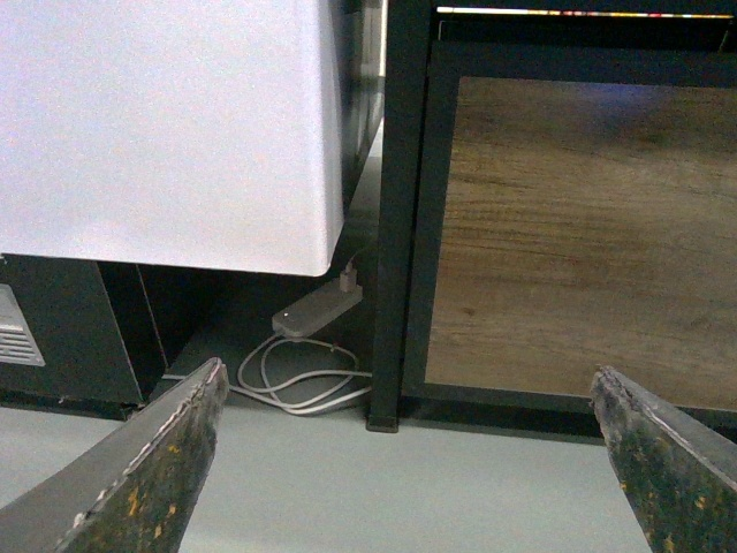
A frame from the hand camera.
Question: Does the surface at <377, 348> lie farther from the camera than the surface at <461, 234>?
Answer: yes

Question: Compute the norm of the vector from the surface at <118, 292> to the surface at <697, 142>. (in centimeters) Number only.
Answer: 73.5

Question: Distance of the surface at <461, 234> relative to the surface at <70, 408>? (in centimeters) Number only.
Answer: 72.4

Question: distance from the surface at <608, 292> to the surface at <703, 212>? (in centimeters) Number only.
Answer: 12.6

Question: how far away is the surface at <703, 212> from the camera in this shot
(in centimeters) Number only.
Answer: 48.1

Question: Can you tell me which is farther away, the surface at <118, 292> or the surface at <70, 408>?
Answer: surface at <70, 408>

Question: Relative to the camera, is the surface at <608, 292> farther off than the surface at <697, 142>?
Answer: yes

